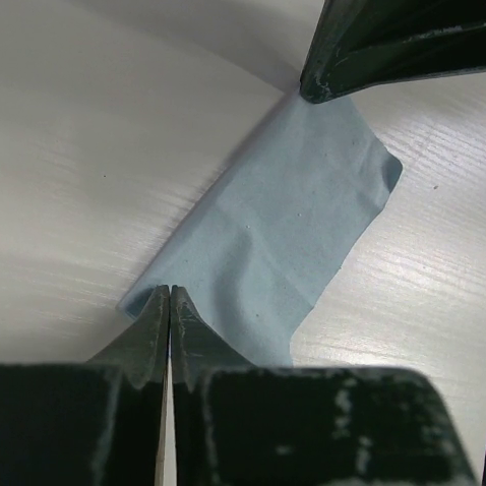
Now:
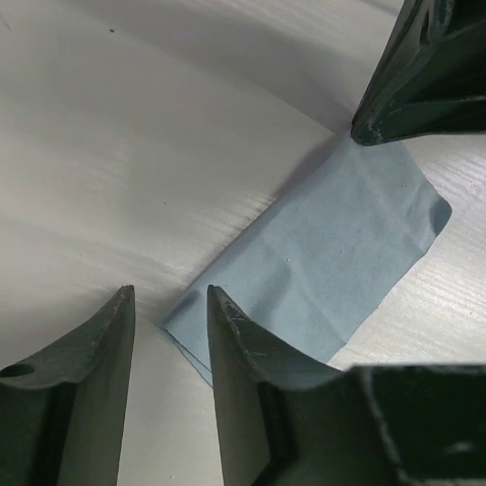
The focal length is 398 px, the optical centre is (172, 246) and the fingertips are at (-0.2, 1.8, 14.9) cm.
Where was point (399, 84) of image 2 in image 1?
[342, 30]
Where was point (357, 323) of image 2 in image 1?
[322, 286]
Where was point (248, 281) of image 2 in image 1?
[209, 253]
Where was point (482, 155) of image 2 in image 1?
[420, 111]
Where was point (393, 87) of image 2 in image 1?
[337, 34]
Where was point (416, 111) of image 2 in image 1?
[362, 58]
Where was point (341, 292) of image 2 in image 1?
[302, 255]
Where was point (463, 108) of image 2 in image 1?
[408, 50]
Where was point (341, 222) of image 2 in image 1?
[295, 184]
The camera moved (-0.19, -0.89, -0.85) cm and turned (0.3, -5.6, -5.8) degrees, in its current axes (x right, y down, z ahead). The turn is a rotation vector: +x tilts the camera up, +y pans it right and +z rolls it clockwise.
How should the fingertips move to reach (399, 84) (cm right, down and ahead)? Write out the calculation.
Match in image 1: (342, 30)
Lens distortion: small
With the camera's turn undone = (342, 30) rotated by (-0.3, 5.6, 5.8) degrees = (412, 43)
Disparity in y = 43 - 84 = -41 px
Pixels from centre = 43 - 246 = -203 px
Depth = (focal length × move down - pixels from centre × move ahead) / disparity = (398 × (-0.89) - (-203) × (-0.85)) / (-41) = (-354.22 - 172.55) / (-41) = -526.77 / (-41) = 12.8 cm
Right of the camera = (x - centre x) × depth / focal length = (399 - 172) × 12.8 / 398 = 7.3 cm
Down from the camera = (y - centre y) × depth / focal length = (84 - 246) × 12.8 / 398 = -5.2 cm
From the fingertips = (right, down, depth) - fingertips = (7.3, -5.2, 12.8) - (-0.2, 1.8, 14.9) = (7.5, -7.0, -2.1) cm
Would closing now pinch that exact spot? no
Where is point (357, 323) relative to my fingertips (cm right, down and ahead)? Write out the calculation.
Match in image 1: (322, 286)
Lens distortion: small
With the camera's turn undone = (322, 286) rotated by (-0.3, 5.6, 5.8) degrees = (363, 307)
Disparity in y = 307 - 323 = -16 px
Pixels from centre = 307 - 246 = 61 px
Depth = (focal length × move down - pixels from centre × move ahead) / disparity = (398 × (-0.89) - 61 × (-0.85)) / (-16) = (-354.22 - (-51.85)) / (-16) = -302.37 / (-16) = 18.9 cm
Right of the camera = (x - centre x) × depth / focal length = (357 - 172) × 18.9 / 398 = 8.8 cm
Down from the camera = (y - centre y) × depth / focal length = (323 - 246) × 18.9 / 398 = 3.7 cm
From the fingertips = (right, down, depth) - fingertips = (8.8, 3.7, 18.9) - (-0.2, 1.8, 14.9) = (9.0, 1.9, 4.0) cm
Would closing now pinch that exact spot? no
